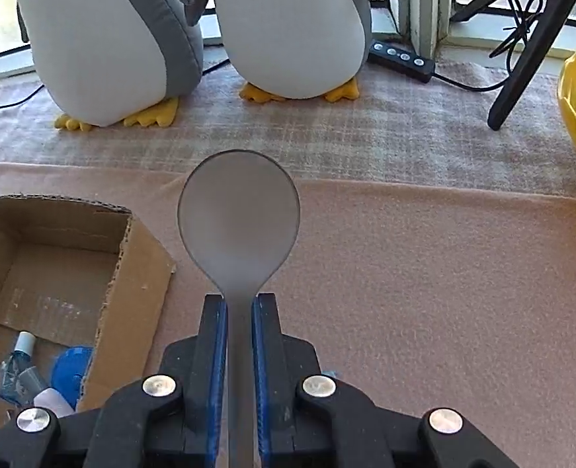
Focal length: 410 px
[request] Find the depth of the spot at (x=496, y=75). In mm, please.
[reply] around 320 millimetres
[request] Not the pixel distance, the real one: how far is the grey spoon at (x=238, y=210) from the spot at (x=483, y=163), in mm? Write unknown for anything that's not in the picture.
[reply] around 228 millimetres
[request] What is the distance between the camera and the spot at (x=191, y=62), in mm?
[reply] around 336 millimetres
